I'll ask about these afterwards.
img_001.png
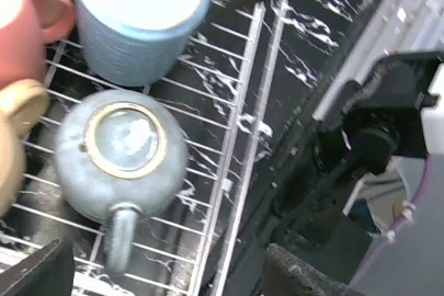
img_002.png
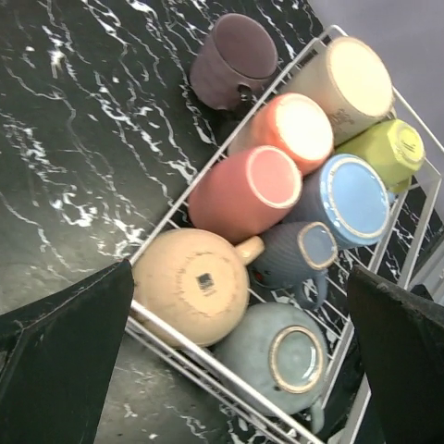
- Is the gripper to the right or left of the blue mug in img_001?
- Right.
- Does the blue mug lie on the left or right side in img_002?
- Right.
